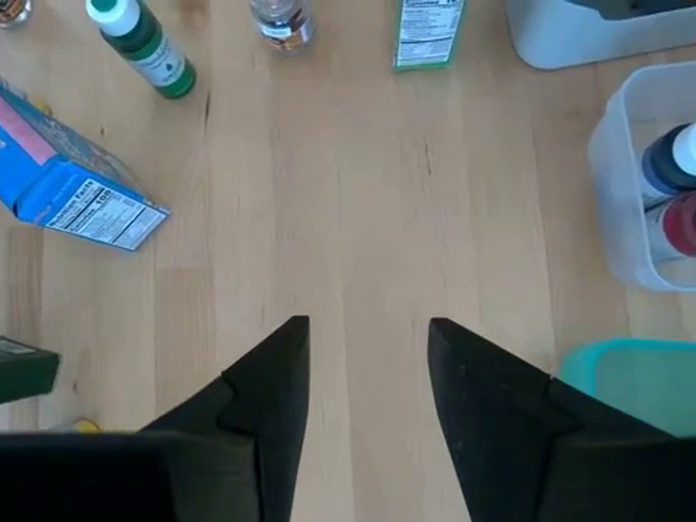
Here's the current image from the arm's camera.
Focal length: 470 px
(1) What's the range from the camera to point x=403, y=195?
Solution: 339 millimeters.
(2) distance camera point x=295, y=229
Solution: 344 millimeters.
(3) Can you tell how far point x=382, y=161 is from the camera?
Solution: 343 millimeters.
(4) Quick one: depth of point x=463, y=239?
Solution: 332 millimeters.
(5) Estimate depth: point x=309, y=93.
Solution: 355 millimeters.
